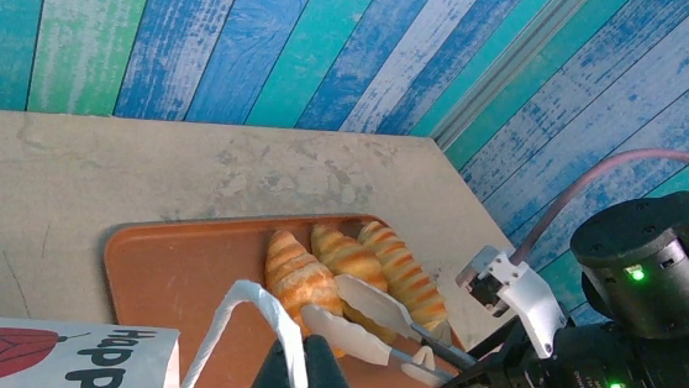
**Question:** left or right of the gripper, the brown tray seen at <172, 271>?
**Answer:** left

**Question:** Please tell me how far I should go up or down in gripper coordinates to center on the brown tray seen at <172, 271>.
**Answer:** 19.9 cm down

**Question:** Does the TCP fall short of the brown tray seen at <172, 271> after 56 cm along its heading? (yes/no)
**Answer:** no

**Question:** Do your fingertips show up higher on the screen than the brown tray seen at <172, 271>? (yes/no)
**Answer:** no

